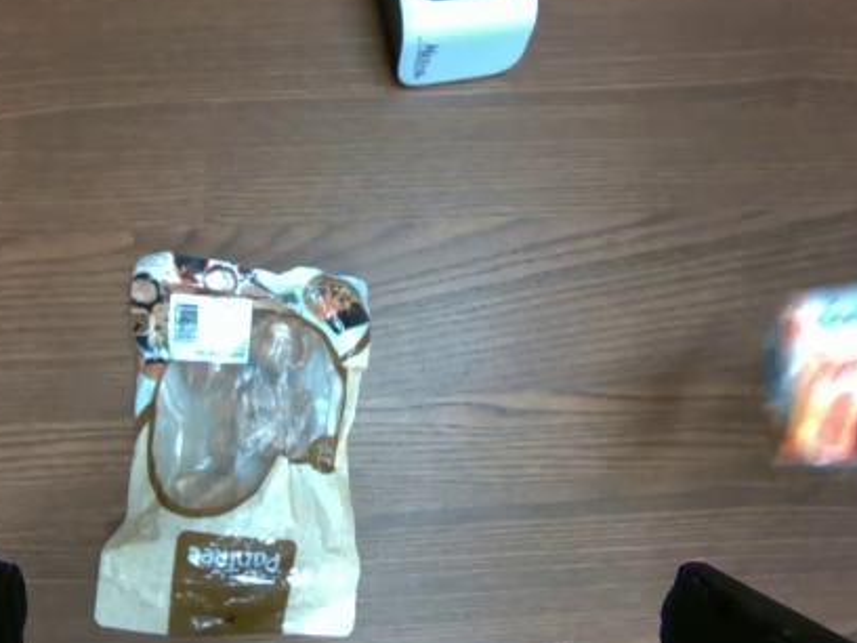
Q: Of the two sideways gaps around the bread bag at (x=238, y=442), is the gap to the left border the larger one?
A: no
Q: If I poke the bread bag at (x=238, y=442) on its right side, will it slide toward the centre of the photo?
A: no
